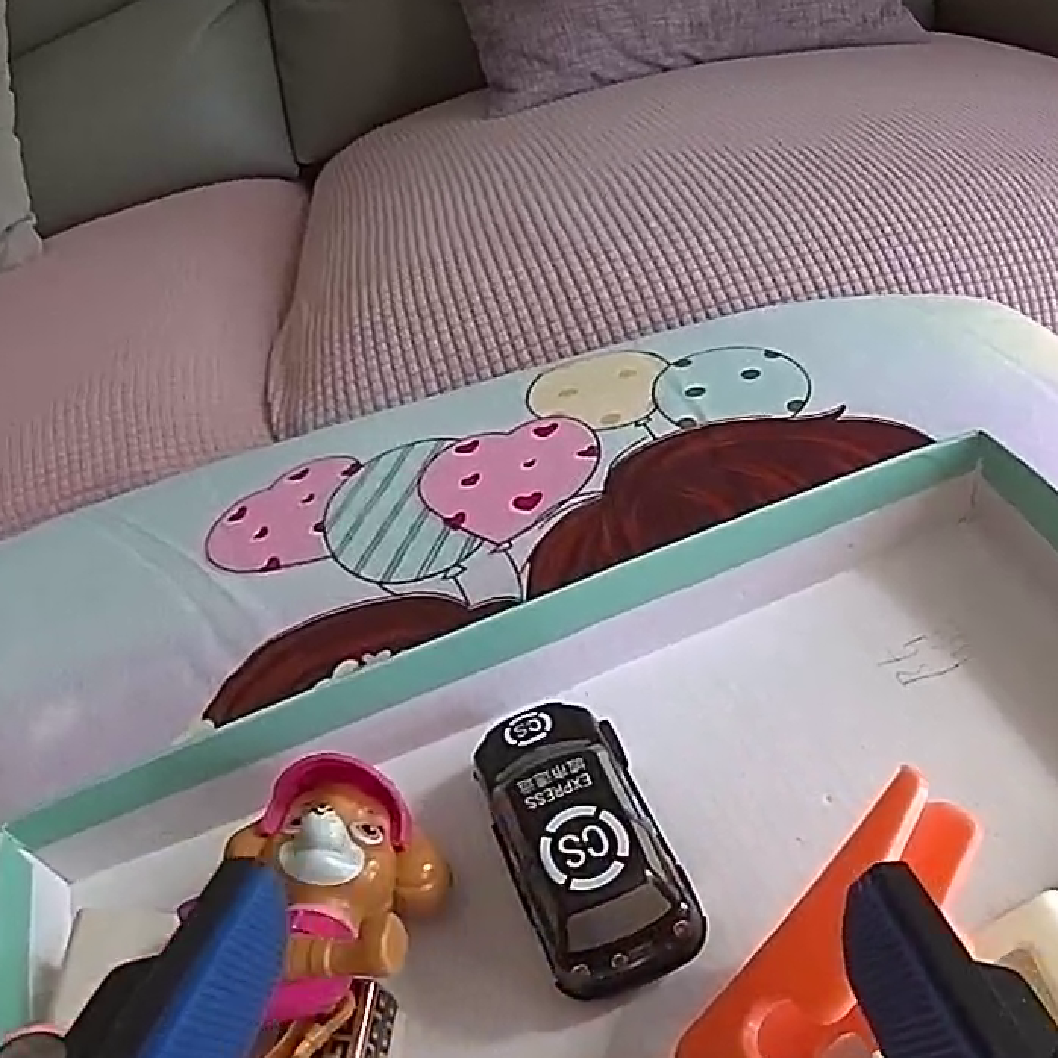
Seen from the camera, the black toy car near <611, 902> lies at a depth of 17.0 centimeters.
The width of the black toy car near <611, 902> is 3.0 centimeters.
